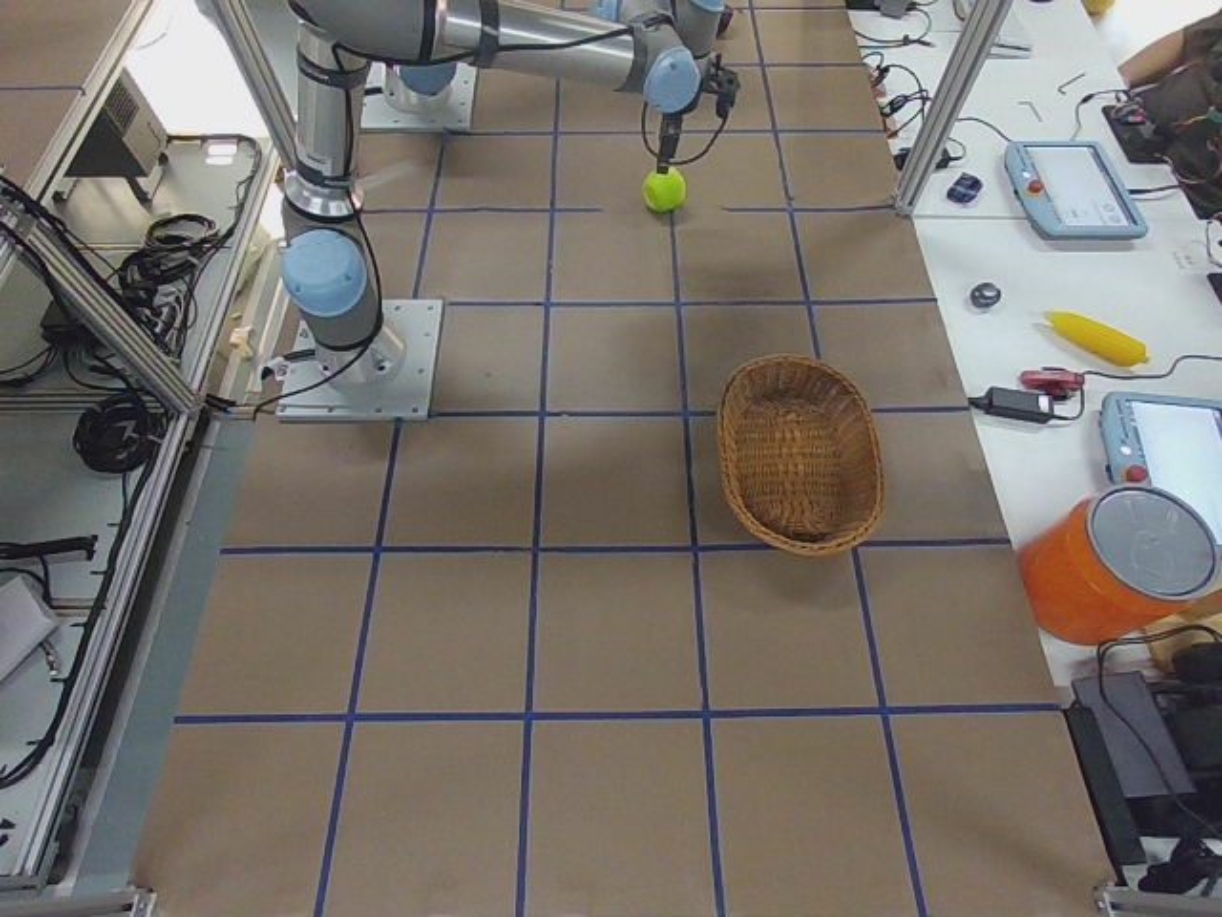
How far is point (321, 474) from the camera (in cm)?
112.7
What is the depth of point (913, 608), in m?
1.01
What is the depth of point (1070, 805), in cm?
88.6
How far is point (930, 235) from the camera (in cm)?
148.5
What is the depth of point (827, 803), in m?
0.89
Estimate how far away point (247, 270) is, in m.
2.32
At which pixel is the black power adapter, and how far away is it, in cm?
(1028, 405), 125.4 cm
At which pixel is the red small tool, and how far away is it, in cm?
(1045, 381), 127.9 cm
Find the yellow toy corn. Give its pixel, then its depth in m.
(1091, 335), 1.305 m
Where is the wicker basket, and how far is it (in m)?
(812, 484), 1.096 m
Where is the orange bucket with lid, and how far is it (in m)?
(1096, 564), 0.919 m
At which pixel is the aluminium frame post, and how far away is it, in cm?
(905, 201), 137.5 cm
